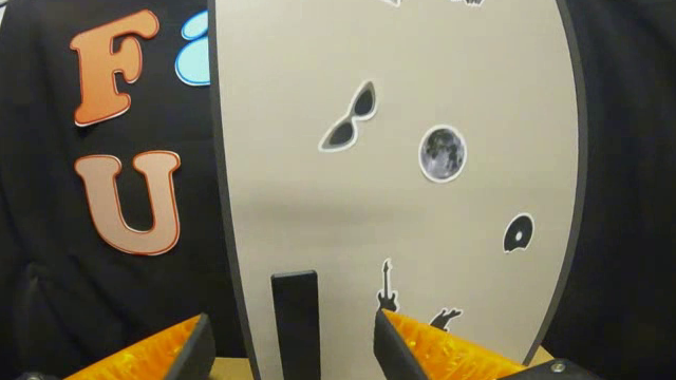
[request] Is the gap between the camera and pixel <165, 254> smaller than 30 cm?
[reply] Nope
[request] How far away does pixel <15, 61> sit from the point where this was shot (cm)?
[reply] 57.2 cm
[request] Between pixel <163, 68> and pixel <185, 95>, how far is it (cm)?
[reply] 9.6 cm
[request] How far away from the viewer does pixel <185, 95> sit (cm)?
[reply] 66.6 cm
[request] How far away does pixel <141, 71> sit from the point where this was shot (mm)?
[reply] 643 mm
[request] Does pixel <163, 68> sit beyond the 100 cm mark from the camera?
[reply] Nope
